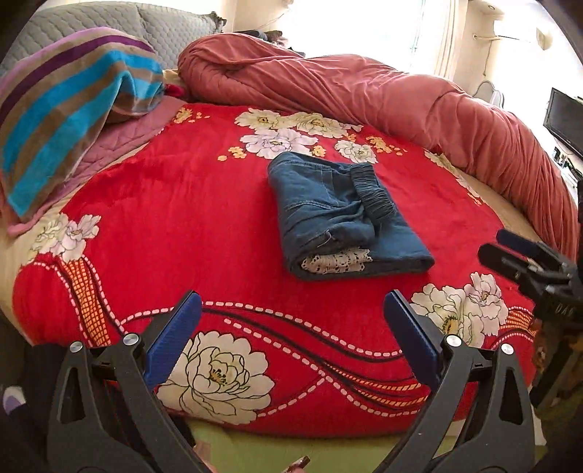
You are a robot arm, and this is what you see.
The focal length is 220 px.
Query: Which is farther out, the surface at column 438, row 114 or the surface at column 302, row 262?
Result: The surface at column 438, row 114
Query: Which is farther out, the surface at column 444, row 262 or the surface at column 271, row 400?
Result: The surface at column 444, row 262
Query: Which is farther out, the surface at column 411, row 408 or the surface at column 310, row 123?
Result: The surface at column 310, row 123
Query: Checking: how far is the surface at column 411, row 408 from the surface at column 444, row 262 (centimeters)?
Result: ~20 centimeters
